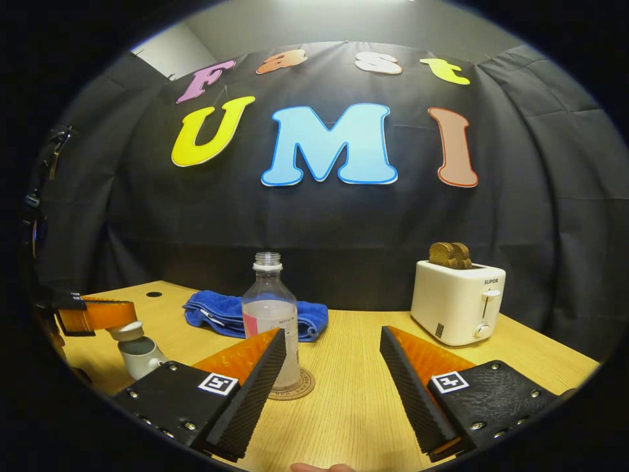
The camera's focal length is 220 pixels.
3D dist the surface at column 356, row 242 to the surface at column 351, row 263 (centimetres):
6.0
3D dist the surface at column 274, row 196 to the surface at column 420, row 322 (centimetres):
50.2
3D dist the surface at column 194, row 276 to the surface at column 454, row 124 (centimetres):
100.5
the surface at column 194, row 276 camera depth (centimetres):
62.2
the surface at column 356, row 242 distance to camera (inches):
20.0
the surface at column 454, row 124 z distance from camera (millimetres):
456
